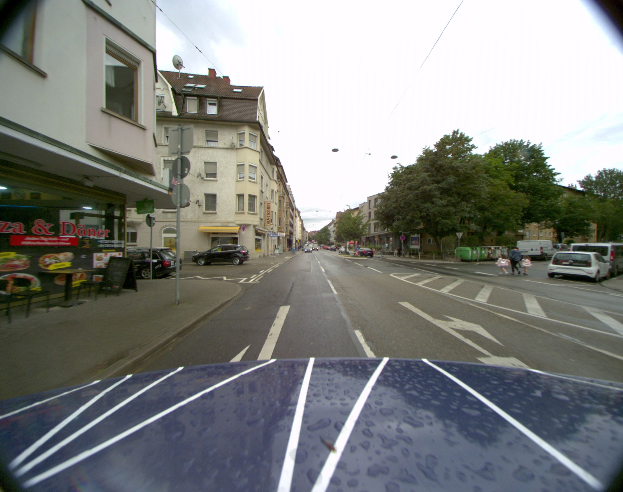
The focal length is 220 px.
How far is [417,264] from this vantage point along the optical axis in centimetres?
2118

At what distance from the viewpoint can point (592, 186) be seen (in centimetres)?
5745

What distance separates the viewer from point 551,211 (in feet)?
121

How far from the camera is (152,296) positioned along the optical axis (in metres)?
6.72

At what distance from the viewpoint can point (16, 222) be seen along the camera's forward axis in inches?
280

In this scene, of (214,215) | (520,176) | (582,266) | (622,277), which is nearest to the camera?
(582,266)

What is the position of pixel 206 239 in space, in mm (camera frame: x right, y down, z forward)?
(-10505, -871, 21625)

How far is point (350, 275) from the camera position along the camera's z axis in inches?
487

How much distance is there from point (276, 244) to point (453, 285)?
31.2 meters

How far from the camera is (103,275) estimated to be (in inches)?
223

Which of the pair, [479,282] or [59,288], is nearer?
[59,288]

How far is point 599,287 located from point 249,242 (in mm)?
23108

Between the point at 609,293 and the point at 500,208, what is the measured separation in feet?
70.6

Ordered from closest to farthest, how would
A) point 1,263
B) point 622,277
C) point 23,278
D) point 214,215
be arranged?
point 1,263 → point 23,278 → point 622,277 → point 214,215

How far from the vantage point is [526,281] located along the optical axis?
36.5 ft

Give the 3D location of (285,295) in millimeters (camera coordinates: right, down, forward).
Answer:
(-923, 1611, 7543)

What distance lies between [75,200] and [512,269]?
1896 cm

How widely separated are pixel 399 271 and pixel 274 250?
2416 cm

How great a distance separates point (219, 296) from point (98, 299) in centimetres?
304

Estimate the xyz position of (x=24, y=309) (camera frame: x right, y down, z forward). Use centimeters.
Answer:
(-576, 123, 437)

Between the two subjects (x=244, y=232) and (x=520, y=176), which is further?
(x=520, y=176)

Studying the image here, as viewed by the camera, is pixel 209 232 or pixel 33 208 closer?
pixel 33 208

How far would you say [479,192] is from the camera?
23678 millimetres
